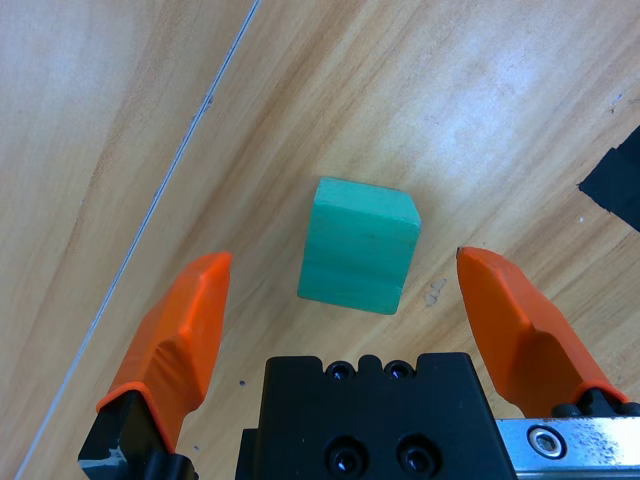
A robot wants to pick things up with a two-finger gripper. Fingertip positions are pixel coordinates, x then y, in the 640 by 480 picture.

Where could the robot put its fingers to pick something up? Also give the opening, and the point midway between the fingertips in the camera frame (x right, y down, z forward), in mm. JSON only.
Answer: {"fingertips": [[287, 219], [425, 246]], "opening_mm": 63, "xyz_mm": [17, -5, 176]}

